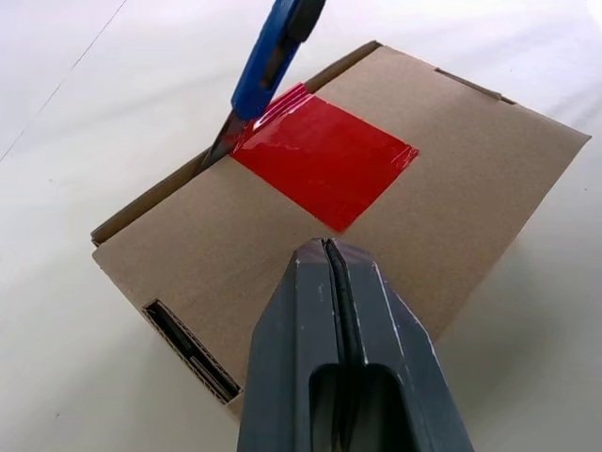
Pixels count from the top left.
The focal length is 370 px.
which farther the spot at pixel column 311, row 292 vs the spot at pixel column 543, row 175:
The spot at pixel column 543, row 175
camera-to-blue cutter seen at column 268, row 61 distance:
11.7 centimetres
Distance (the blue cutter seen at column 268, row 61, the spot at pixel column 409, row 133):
5.6 centimetres
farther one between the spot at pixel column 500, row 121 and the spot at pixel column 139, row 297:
The spot at pixel column 500, row 121
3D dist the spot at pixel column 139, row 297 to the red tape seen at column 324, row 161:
7.3 centimetres
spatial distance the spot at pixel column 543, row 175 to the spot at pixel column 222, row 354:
11.4 centimetres
